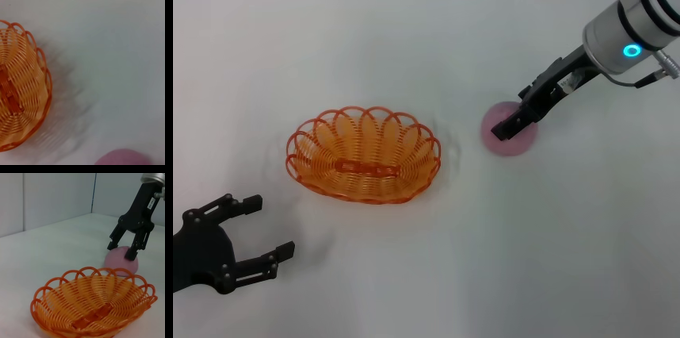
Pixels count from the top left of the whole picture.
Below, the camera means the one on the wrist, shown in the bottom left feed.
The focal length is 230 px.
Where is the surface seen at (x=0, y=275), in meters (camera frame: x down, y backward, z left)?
(0.033, -0.375, 0.135)

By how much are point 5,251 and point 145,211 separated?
0.285 metres

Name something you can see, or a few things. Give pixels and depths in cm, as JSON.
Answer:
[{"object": "peach", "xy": [118, 261], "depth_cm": 40.4}]

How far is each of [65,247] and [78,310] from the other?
242 millimetres

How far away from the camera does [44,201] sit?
0.627 m

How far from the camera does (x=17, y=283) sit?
35.7 centimetres

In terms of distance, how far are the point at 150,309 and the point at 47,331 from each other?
0.534ft

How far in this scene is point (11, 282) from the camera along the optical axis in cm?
35.9

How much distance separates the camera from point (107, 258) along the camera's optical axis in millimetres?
425

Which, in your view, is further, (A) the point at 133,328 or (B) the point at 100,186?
(B) the point at 100,186

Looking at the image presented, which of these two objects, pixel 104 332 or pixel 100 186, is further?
pixel 100 186

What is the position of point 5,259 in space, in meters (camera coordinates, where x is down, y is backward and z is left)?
(0.008, -0.435, 0.147)

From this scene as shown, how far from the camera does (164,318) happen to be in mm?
310

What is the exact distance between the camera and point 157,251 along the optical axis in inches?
21.64

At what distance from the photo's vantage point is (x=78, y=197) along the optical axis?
2.525ft

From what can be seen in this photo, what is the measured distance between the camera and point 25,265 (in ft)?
1.379

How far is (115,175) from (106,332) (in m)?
0.683

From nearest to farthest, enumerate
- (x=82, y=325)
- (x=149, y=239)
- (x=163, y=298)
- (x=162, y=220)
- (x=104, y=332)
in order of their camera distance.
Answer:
(x=104, y=332) < (x=82, y=325) < (x=163, y=298) < (x=149, y=239) < (x=162, y=220)
